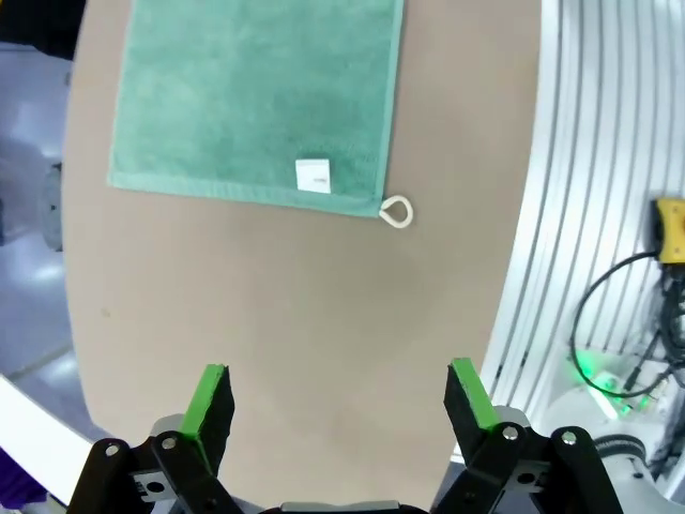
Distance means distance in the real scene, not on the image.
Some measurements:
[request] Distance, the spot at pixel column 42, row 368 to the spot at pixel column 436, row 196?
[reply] Best guess: 2.781 m.
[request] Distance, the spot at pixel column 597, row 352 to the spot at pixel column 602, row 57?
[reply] Best guess: 0.394 m.
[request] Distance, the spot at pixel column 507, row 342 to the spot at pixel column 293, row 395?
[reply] Best guess: 0.287 m.
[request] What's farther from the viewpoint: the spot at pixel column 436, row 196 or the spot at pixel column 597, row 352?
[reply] The spot at pixel column 597, row 352.
